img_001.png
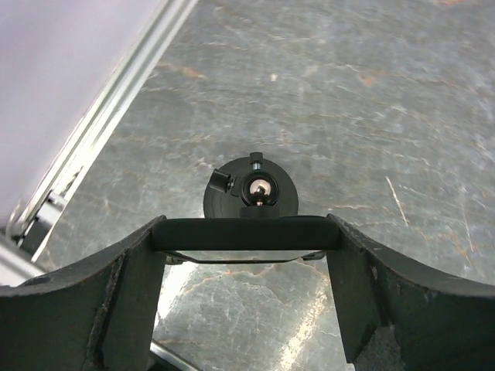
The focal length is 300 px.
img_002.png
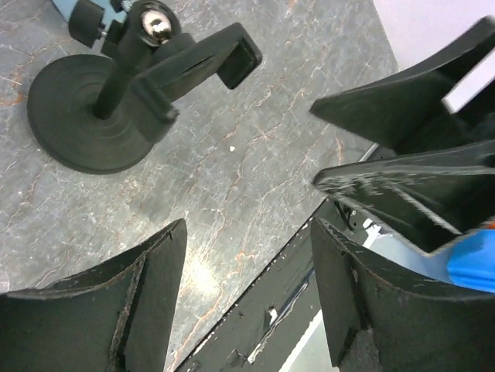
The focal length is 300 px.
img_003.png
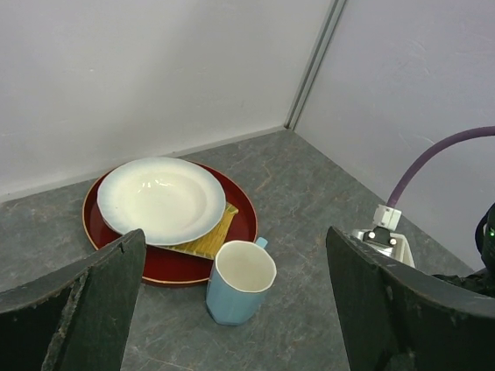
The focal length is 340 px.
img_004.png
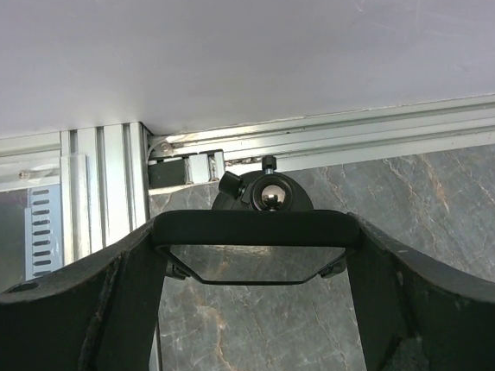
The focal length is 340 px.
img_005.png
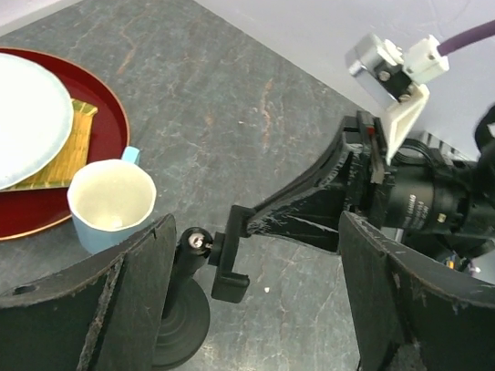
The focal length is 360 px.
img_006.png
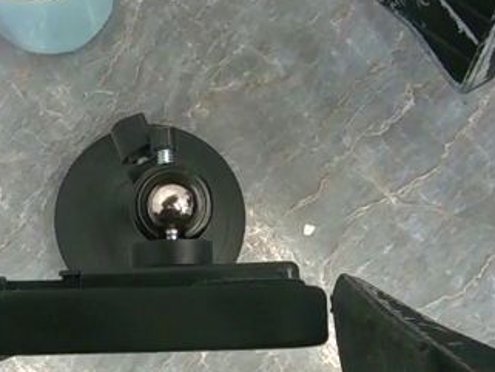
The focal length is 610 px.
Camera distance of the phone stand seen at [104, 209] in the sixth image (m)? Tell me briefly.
Looks like 0.339m.
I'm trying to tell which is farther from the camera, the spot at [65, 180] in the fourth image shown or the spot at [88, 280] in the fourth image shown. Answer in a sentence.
The spot at [65, 180] in the fourth image shown is the farther one.
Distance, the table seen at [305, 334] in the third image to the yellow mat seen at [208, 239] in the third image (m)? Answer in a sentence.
That's roughly 0.210m.
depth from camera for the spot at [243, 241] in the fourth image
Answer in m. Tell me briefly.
Roughly 0.112m from the viewpoint.
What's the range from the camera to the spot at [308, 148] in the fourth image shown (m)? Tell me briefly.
Close to 0.402m.
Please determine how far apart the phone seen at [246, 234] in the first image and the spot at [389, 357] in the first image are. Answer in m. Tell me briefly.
About 0.058m.
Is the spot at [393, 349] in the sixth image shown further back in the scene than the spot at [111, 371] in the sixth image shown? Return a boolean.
False
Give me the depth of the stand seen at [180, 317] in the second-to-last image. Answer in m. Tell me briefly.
About 0.410m from the camera.
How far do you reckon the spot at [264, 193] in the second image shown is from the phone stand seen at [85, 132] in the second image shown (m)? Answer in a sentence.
My estimate is 0.222m.
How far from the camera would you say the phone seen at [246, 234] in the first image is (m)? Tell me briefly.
Somewhere near 0.113m.
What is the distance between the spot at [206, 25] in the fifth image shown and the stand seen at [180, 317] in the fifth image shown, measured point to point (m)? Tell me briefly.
Close to 0.579m.
